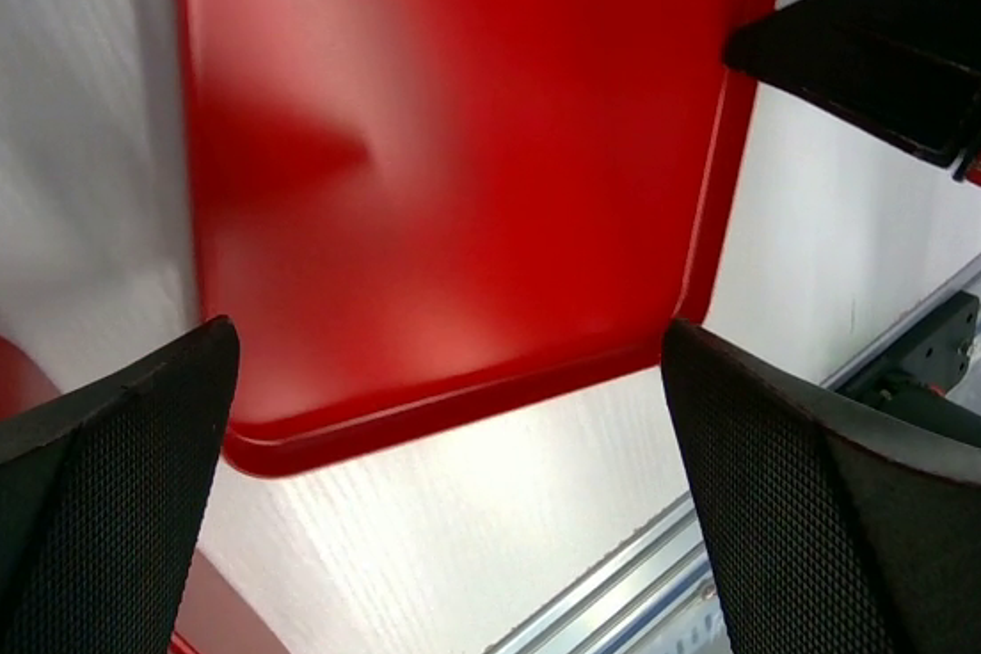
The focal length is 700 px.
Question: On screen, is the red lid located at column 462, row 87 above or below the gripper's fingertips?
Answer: Above.

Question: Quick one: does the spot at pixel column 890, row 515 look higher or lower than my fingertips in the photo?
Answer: Lower.

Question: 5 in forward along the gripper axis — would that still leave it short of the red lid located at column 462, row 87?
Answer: No.

